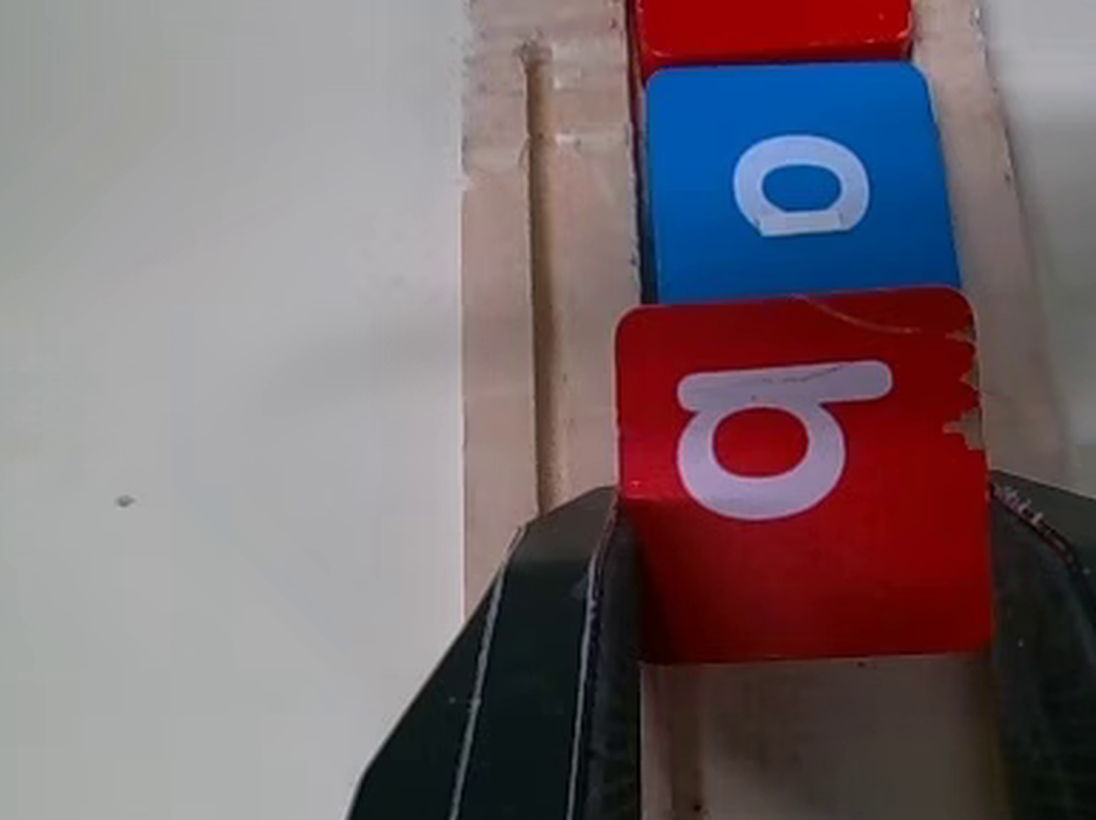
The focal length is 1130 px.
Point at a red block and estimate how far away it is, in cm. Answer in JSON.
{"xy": [804, 468], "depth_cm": 9.7}
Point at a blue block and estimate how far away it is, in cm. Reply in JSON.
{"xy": [795, 177], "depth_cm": 12.4}
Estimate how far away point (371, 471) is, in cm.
13.3
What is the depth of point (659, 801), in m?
0.11
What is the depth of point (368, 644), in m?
0.13
